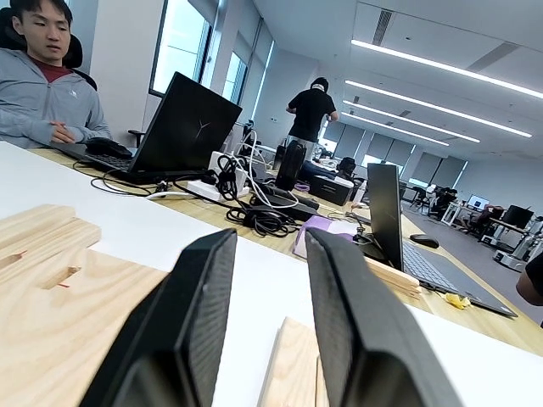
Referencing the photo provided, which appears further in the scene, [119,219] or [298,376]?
[119,219]

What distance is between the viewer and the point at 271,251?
456mm

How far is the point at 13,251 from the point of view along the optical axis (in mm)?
229

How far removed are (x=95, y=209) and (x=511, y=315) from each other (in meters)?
0.807

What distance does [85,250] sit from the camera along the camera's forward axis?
0.257 metres

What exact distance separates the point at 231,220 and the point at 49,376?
43.2cm

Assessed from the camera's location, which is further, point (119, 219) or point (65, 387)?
point (119, 219)

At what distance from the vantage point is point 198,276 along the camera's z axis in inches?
2.62

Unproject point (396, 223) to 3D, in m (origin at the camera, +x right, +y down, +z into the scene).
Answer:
(0.267, 0.009, 0.547)

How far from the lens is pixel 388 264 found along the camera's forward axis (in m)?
0.623

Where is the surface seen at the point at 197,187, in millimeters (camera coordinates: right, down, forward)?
(-183, -78, 639)

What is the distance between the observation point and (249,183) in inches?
33.37

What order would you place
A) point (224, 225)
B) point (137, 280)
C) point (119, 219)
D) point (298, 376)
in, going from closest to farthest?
point (298, 376), point (137, 280), point (119, 219), point (224, 225)

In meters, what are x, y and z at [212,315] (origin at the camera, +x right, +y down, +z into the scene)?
(-0.015, 0.025, 0.068)

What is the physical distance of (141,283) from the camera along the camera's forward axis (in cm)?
23.7

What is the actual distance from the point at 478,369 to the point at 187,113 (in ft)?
2.277

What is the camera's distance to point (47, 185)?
16.58 inches

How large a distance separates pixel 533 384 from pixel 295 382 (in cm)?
34.8

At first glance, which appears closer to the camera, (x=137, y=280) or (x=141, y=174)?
(x=137, y=280)

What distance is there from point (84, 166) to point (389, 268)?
0.699m

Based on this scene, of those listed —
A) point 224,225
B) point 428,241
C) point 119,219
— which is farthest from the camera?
point 428,241

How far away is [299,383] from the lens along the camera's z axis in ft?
0.636

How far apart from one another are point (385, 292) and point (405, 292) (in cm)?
48.9
